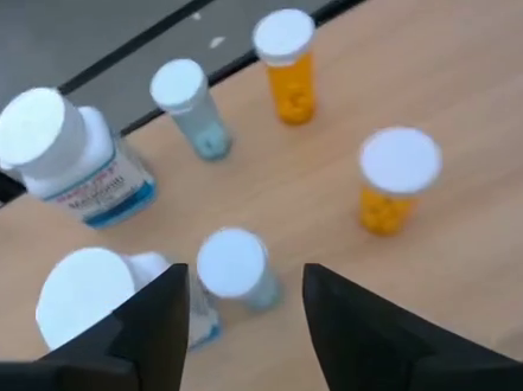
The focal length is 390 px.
Tell me how much farther the gripper must advance to line up with the pale blue bottle. Round it. Answer: 3 centimetres
